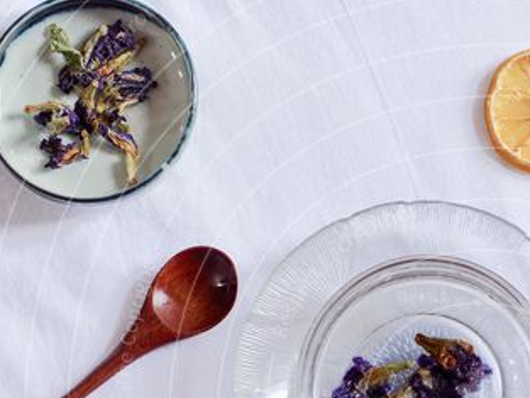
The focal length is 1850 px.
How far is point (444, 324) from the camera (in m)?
0.757
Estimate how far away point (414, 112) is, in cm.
75.6
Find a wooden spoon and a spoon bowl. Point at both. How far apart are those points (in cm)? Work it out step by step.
Wooden spoon: at (151, 329), depth ~ 74.4 cm
Spoon bowl: at (192, 293), depth ~ 74.5 cm
Gap in the image plane ~ 2.2 cm
Depth gap = 74.5 - 74.4 = 0.1 cm
Distance = sqrt(gap in the image plane**2 + depth gap**2) = sqrt(2.2**2 + 0.1**2) = 2.2 cm
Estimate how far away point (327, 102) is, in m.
0.756
